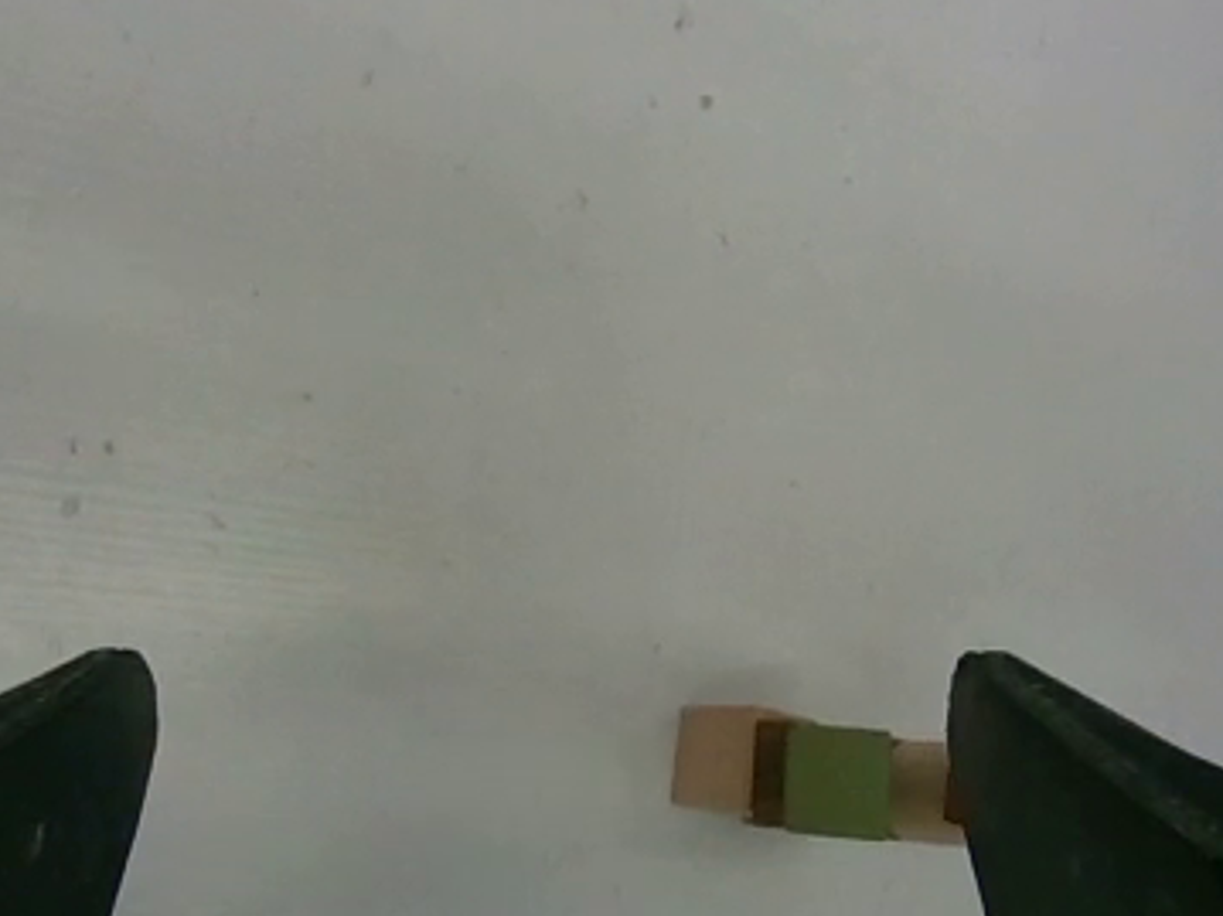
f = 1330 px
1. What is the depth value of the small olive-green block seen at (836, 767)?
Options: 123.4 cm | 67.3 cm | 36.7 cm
36.7 cm
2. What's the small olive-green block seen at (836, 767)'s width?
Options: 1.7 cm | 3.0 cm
3.0 cm
